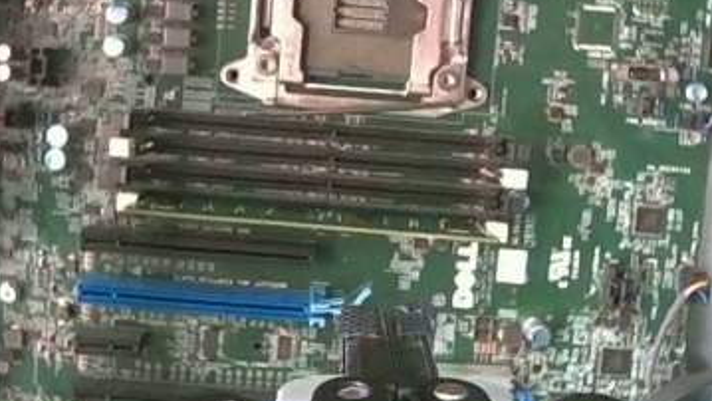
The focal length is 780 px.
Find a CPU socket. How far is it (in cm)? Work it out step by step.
Position in the image: (361, 6)
Edge pixels: (250, 5), (469, 21)
Size in the image = √((469 - 250)² + (21 - 5)²) = 220 px
Real size ≈ 8.5 cm
Depth = focal length · real size / size in the image = 780 · 8.5 / 220 = 30.1 cm
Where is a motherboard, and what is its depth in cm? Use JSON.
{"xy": [322, 66], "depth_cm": 30.4}
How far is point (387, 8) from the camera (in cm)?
30.3
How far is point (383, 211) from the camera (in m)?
0.309
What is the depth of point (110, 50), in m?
0.299
